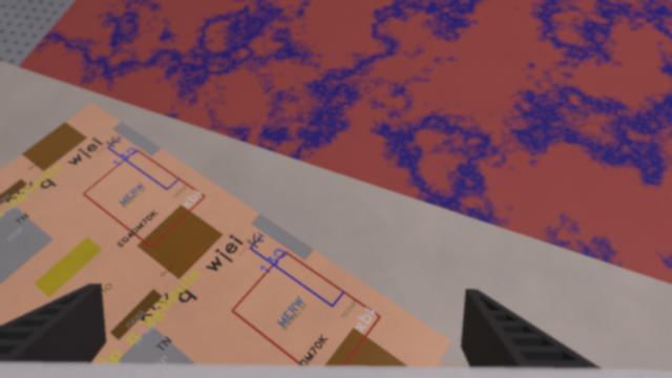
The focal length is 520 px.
How far in the gripper's pointing direction does the book lie beyond the fingertips?
[A] 0.20 m
[B] 0.10 m
B
please estimate depth for the surface at [196, 333]
[A] 0.07 m
[B] 0.22 m
[C] 0.13 m
[D] 0.04 m
B
Ignoring left-right and up-down, how far ahead of the fingers along the gripper's pointing direction is the surface at [315, 356]?
[A] 0.02 m
[B] 0.01 m
[C] 0.07 m
[D] 0.03 m
C
How much should the hand move up or down, in its own frame, to line up with the surface at [196, 333]?
[A] up 0.05 m
[B] down 0.05 m
B
